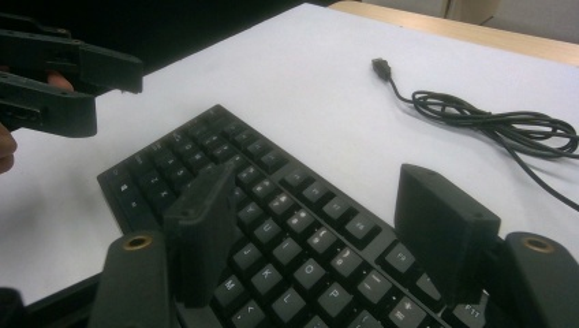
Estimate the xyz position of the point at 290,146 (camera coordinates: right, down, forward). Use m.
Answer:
(0.001, -0.015, 0.266)

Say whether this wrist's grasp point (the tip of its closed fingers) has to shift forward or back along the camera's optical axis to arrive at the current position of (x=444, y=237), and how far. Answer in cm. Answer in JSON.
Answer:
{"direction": "back", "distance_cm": 3.6}

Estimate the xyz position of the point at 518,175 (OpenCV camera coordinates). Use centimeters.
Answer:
(16.3, 0.8, 21.0)

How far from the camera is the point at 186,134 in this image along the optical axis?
0.269 meters

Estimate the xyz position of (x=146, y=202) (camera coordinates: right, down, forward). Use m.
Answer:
(-0.105, 0.029, 0.219)

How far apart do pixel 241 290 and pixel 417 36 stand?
14.68 inches

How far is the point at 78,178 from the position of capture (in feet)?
0.908

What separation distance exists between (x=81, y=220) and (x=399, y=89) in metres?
0.314

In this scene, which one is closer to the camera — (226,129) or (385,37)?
(226,129)

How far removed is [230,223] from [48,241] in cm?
22.3

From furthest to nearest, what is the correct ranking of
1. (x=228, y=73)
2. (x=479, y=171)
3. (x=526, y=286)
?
(x=228, y=73) > (x=479, y=171) > (x=526, y=286)

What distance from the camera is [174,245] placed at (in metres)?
0.066

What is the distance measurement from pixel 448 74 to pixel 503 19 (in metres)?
2.045

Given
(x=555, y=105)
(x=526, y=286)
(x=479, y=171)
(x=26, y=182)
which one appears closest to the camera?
(x=526, y=286)

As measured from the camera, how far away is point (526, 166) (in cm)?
20.3

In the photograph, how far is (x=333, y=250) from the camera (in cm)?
16.8

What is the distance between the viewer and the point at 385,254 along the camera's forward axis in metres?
0.162

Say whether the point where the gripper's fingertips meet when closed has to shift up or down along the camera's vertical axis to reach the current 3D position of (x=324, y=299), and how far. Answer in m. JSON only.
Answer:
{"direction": "down", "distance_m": 0.062}

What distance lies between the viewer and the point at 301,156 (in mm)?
256

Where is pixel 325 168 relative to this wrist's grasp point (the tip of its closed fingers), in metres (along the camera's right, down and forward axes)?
(0.021, -0.003, 0.129)

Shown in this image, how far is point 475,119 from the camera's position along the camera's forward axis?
238 millimetres

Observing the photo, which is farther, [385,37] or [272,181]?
[385,37]

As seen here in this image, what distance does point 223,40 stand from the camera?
472 mm

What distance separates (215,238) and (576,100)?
13.00 inches

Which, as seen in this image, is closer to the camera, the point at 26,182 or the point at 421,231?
the point at 421,231

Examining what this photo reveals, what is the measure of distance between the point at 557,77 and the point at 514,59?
0.045 m

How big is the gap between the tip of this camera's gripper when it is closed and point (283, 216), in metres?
0.083
